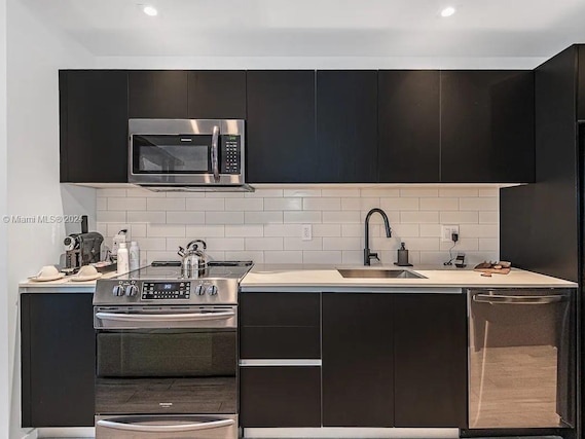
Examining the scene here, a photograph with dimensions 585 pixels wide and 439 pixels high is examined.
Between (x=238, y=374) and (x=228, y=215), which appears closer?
(x=238, y=374)

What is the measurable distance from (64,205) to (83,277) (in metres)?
0.55

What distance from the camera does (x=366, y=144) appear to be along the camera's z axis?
95.6 inches

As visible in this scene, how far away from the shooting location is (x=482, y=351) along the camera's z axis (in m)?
2.11

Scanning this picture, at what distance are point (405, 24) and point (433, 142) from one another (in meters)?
0.67

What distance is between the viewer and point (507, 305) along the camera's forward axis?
211 cm

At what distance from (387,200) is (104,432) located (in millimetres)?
2125

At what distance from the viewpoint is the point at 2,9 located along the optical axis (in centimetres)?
193

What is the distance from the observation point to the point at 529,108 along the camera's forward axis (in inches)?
96.0

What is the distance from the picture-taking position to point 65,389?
209cm

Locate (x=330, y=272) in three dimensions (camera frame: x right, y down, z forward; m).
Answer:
(0.22, 0.31, 2.45)

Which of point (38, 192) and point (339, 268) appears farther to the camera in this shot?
point (339, 268)

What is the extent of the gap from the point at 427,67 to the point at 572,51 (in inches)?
33.8

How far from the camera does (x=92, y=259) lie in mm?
2503

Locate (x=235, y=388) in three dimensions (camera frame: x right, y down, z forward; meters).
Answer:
(-0.29, 0.85, 2.10)

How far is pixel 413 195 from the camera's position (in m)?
2.83

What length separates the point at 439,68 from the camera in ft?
9.18

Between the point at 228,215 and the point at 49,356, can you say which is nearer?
the point at 49,356

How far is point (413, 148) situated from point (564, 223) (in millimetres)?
857

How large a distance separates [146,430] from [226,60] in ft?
7.40

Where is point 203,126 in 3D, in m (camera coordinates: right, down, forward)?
(-0.51, -0.53, 2.35)
